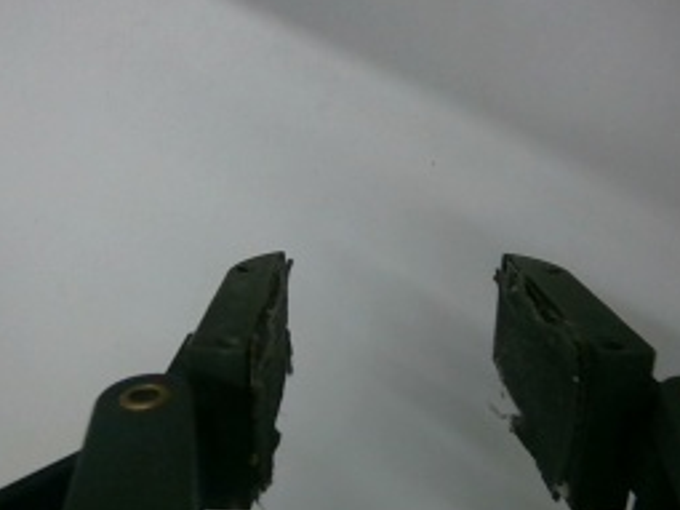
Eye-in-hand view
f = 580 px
- more remote of the spot at (582, 206) and the spot at (246, 305): The spot at (582, 206)
- more remote of the spot at (342, 284) and the spot at (137, 81): The spot at (137, 81)
- more remote of the spot at (428, 62) and the spot at (417, 385): The spot at (428, 62)
- depth of the spot at (236, 244): 6.3 in
- real distance the spot at (137, 81) to the spot at (236, 244): 2.5 in
